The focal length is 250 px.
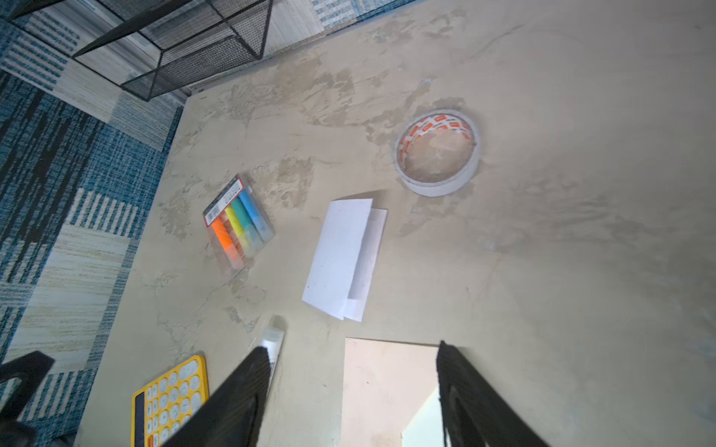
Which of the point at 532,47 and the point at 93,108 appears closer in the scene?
the point at 532,47

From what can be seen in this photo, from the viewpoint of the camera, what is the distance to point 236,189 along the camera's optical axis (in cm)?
41.3

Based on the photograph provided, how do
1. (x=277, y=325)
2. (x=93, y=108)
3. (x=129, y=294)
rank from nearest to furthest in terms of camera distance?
(x=277, y=325) < (x=129, y=294) < (x=93, y=108)

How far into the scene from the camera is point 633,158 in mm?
218

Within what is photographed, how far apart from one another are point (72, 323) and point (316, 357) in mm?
545

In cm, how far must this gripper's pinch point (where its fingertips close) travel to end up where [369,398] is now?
19.8

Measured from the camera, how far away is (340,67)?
415 mm

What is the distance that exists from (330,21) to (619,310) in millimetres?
548

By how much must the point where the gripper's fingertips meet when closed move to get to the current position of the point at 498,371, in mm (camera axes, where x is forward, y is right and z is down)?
(122, 125, 71)

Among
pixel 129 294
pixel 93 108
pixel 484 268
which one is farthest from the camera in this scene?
pixel 93 108

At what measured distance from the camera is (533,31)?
0.29m

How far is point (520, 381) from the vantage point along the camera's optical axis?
0.21m

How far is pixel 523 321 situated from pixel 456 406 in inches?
7.15

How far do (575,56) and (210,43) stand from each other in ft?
2.00

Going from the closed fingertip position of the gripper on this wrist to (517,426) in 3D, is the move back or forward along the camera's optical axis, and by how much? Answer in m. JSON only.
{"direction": "back", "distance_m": 0.034}

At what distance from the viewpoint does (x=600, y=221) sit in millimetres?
215

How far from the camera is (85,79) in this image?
0.52 meters

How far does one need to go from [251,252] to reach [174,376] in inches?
7.66

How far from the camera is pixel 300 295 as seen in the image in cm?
32.4

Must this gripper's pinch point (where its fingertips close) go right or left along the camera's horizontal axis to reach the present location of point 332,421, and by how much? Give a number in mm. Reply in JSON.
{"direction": "left", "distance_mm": 21}

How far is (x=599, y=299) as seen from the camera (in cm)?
20.2

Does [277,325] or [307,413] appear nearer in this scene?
[307,413]

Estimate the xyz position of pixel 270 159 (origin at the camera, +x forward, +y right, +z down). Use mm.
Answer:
(424, -140, -96)

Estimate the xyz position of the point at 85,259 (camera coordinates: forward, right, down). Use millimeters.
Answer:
(508, -541, 74)

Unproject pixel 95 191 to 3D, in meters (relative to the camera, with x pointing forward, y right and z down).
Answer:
(0.523, -0.538, -0.056)

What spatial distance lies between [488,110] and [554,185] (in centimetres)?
10.5
